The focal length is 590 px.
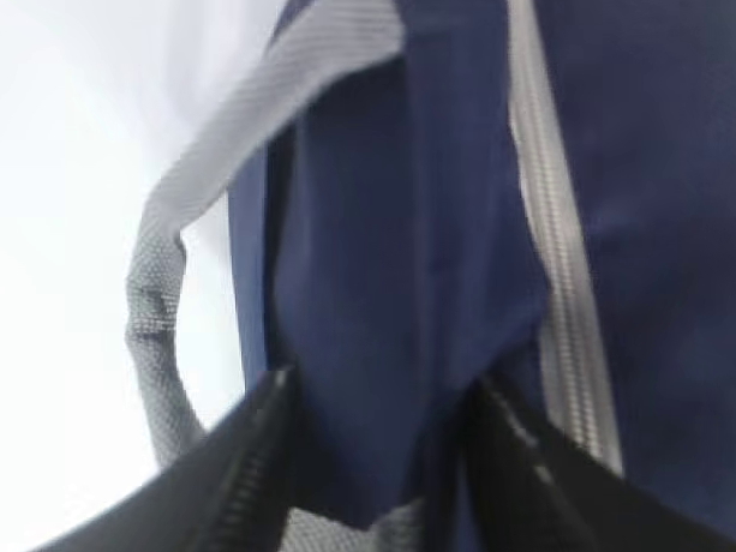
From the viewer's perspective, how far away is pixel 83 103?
308 mm

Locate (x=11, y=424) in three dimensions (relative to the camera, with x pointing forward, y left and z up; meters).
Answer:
(0.298, 0.176, -0.073)

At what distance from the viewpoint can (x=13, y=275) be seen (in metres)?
0.300

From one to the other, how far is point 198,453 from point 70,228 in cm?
26.0

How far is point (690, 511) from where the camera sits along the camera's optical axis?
5.37 inches

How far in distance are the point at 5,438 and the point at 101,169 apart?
0.142 meters

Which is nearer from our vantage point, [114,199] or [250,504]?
[250,504]

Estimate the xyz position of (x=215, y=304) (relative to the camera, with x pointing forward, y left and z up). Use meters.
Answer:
(0.317, 0.081, -0.015)

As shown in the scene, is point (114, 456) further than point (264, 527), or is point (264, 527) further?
point (114, 456)

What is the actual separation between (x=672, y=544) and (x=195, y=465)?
0.193ft

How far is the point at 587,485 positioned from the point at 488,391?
2.9 cm

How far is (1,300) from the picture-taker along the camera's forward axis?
29.9 centimetres

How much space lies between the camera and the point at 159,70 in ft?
1.034

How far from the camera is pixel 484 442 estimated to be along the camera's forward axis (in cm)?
10.4

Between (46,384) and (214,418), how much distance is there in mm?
84

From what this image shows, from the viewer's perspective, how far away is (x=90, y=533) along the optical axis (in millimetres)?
66

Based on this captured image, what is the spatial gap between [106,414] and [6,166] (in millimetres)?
135

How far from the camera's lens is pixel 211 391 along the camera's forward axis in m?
0.316

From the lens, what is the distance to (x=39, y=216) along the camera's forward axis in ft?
0.994

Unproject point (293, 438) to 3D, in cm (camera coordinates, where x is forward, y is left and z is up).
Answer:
(11.0, 1.4, -3.0)
